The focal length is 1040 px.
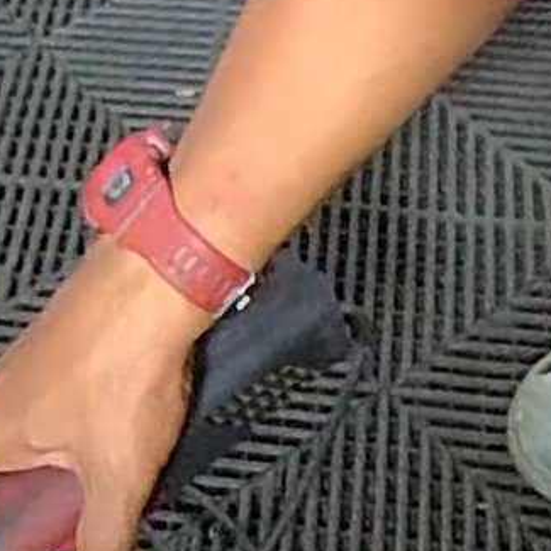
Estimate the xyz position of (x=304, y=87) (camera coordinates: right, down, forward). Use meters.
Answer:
(0.009, -0.060, 0.347)

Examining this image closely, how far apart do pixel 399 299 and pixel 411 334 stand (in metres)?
0.029

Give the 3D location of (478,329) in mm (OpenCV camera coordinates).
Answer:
(130, 36, 692)

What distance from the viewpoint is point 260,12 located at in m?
0.358

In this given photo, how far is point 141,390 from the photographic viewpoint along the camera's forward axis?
0.385 meters

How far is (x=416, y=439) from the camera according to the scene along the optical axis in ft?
2.107

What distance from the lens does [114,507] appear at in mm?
396

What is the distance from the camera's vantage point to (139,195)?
1.243 feet

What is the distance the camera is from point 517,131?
77.9 cm

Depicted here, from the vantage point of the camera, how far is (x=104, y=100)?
0.792 m

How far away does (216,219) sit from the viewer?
369 millimetres

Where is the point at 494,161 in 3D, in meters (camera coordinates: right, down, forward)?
(0.151, -0.077, 0.764)

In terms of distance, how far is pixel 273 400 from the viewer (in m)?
0.447
